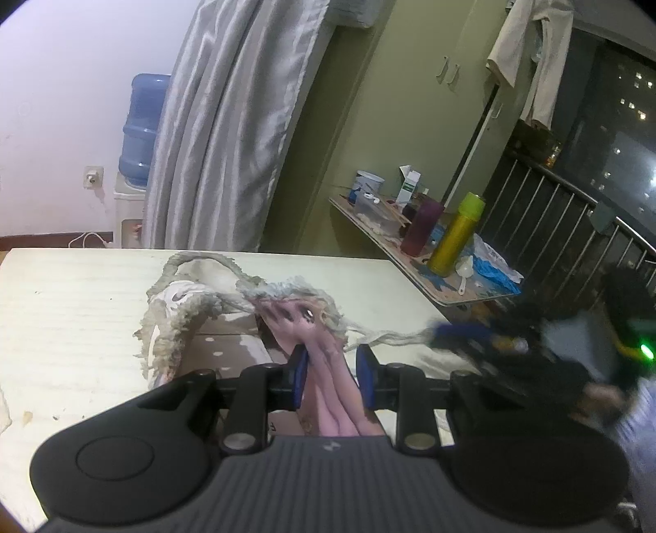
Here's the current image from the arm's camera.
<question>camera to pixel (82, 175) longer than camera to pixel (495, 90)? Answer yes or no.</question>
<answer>no</answer>
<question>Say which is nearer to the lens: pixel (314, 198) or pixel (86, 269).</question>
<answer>Pixel (86, 269) is the nearer one.</answer>
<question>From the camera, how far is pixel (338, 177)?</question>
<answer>Depth: 103.2 cm.</answer>
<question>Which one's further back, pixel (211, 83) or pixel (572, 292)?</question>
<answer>I think pixel (572, 292).</answer>
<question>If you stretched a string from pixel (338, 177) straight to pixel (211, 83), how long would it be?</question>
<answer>My estimate is 54.7 cm.</answer>
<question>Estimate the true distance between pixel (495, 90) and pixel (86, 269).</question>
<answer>About 159.8 cm.</answer>
